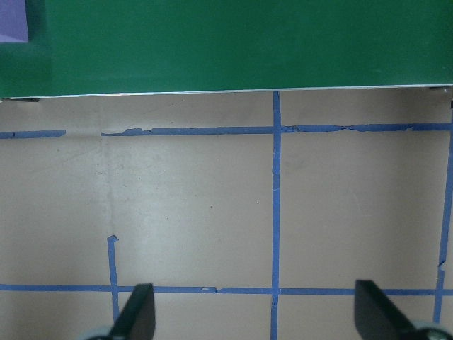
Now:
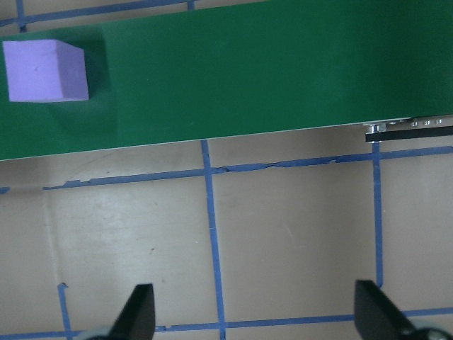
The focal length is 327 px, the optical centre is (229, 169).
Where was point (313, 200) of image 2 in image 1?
[385, 167]
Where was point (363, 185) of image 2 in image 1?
[438, 156]
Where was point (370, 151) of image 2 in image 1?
[449, 120]
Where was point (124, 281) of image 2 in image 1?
[178, 238]
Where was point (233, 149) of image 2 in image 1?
[306, 108]
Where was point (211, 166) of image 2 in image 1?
[282, 124]
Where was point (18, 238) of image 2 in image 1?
[70, 185]
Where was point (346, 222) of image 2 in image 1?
[416, 194]
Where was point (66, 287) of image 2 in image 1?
[116, 240]
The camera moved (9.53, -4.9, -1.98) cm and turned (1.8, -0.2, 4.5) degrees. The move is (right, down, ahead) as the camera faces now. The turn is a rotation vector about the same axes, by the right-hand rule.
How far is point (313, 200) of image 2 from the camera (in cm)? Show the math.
Match in image 1: (385, 167)
Lens distortion: small
With the camera's turn undone = (385, 167) rotated by (-1.8, 0.2, -4.5) degrees = (386, 165)
Parallax in x = 386 - 313 = 73 px
Pixels from centre = 386 - 229 = 157 px
Depth = (focal length × move right - pixels from centre × move ahead) / parallax = (327 × 9.53 - 157 × (-1.98)) / 73 = (3116.31 - (-310.86)) / 73 = 3427.17 / 73 = 46.9 cm
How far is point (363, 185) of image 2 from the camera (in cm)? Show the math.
Match in image 1: (438, 156)
Lens distortion: small
With the camera's turn undone = (438, 156) rotated by (-1.8, 0.2, -4.5) degrees = (438, 150)
Parallax in x = 438 - 363 = 75 px
Pixels from centre = 438 - 229 = 209 px
Depth = (focal length × move right - pixels from centre × move ahead) / parallax = (327 × 9.53 - 209 × (-1.98)) / 75 = (3116.31 - (-413.82)) / 75 = 3530.13 / 75 = 47.1 cm
